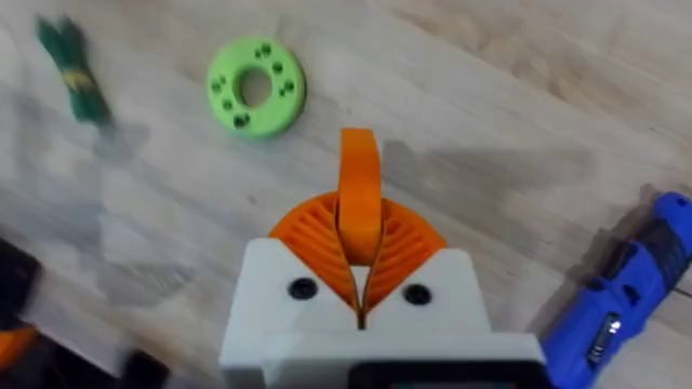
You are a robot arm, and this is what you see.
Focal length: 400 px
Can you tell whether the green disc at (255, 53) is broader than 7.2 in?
No
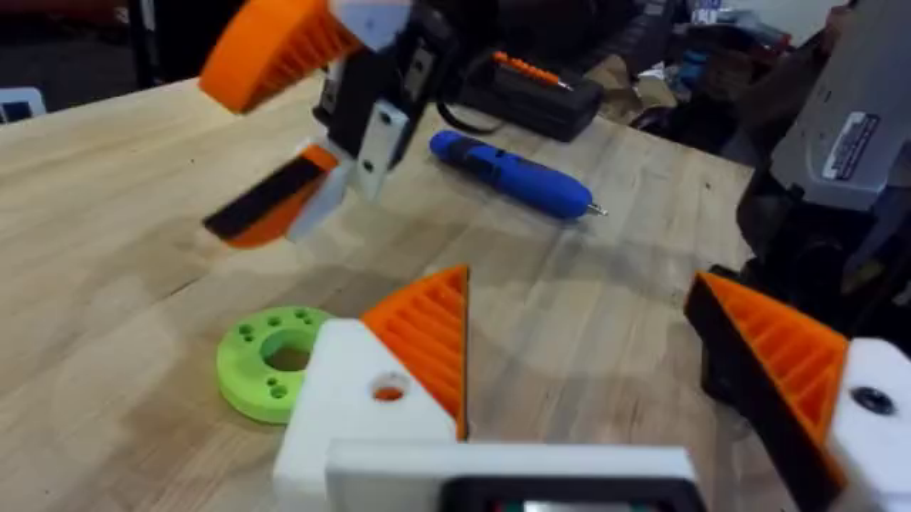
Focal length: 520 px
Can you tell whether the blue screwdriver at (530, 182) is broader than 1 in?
Yes
